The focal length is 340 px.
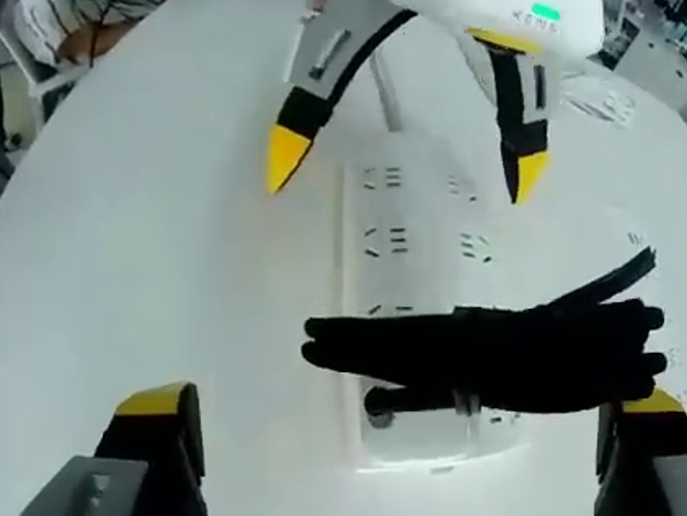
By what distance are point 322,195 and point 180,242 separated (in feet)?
0.329

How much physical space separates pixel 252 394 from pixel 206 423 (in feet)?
0.102

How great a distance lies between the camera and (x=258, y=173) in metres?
0.236

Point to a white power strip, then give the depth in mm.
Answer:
[413, 278], 177 mm

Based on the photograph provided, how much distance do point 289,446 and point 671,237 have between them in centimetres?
43.3

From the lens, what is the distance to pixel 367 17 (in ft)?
0.370

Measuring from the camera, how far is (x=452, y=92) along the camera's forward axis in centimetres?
32.0

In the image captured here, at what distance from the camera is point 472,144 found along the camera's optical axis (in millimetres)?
284

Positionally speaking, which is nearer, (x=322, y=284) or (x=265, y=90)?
(x=322, y=284)

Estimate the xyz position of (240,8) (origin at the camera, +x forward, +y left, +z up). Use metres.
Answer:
(0.369, 0.157, 0.332)

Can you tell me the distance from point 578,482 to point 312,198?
10.31 inches

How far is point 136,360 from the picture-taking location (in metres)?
0.166

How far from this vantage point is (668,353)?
0.191 meters

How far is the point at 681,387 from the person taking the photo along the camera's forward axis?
0.573 feet

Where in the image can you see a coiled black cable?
(488,353)

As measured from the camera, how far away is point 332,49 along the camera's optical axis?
0.423 feet

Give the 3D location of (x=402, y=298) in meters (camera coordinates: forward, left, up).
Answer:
(0.173, -0.029, -0.020)

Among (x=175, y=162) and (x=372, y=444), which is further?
(x=175, y=162)

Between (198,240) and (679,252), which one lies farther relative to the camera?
(679,252)

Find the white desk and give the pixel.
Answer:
(126, 258)
